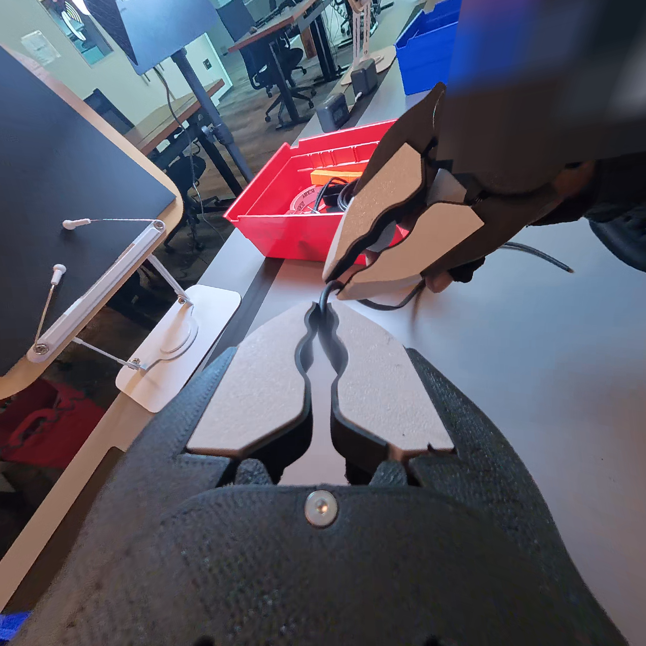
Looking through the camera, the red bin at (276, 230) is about 41.5 cm away.
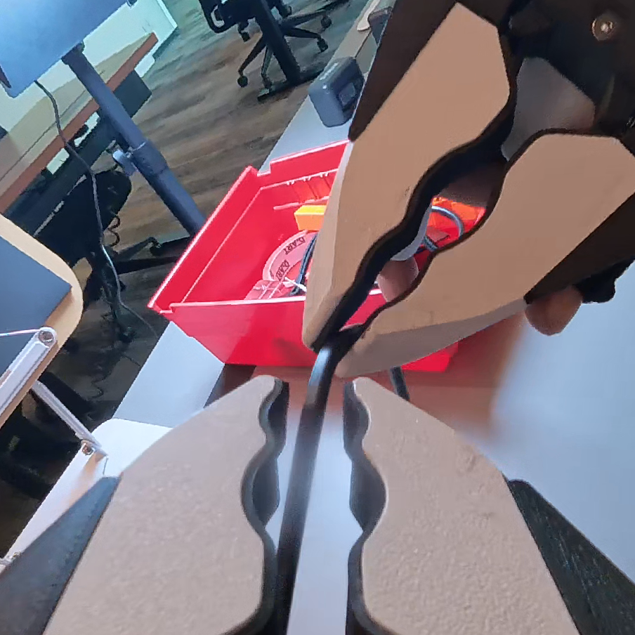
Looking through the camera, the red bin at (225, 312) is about 50.2 cm away.
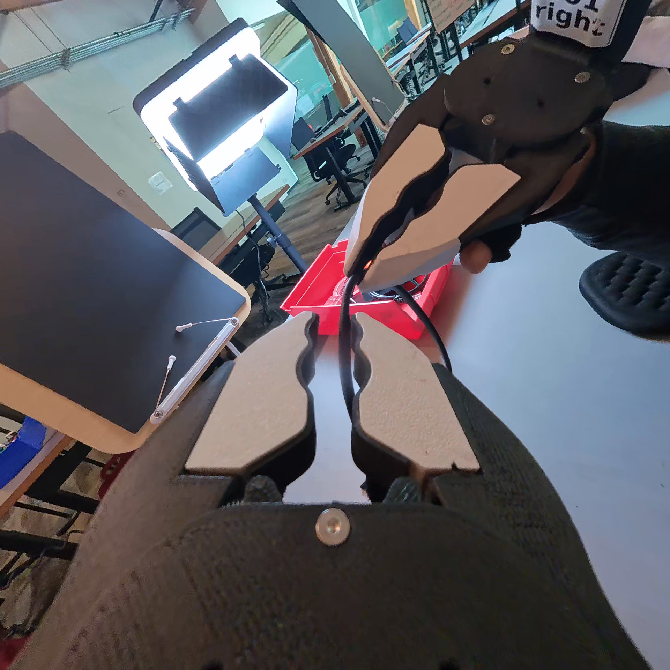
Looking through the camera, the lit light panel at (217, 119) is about 40.4 cm away.
